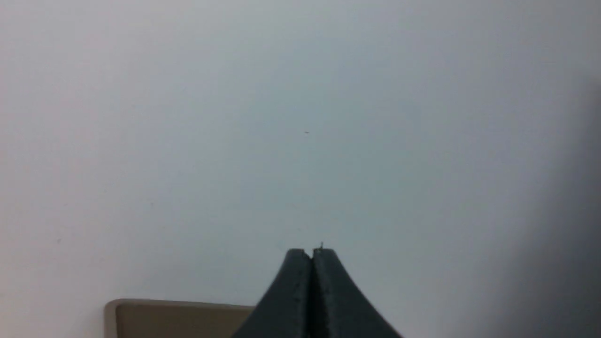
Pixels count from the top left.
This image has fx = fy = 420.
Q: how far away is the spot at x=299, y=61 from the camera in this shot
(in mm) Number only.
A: 608
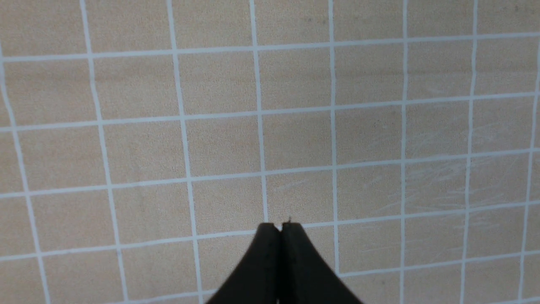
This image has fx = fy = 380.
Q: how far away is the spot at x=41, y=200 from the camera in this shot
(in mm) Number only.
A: 227
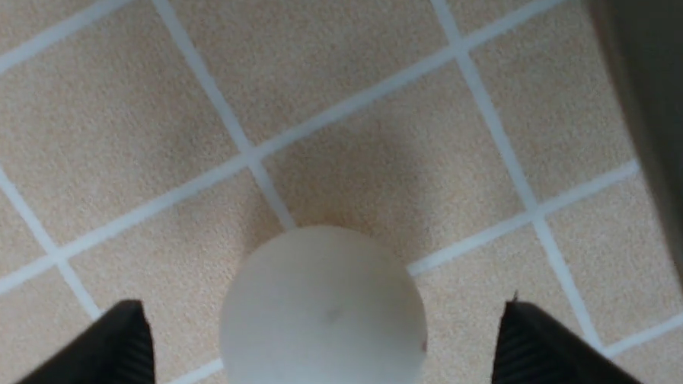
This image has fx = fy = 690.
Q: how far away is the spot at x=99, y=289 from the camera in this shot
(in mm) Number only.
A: 145
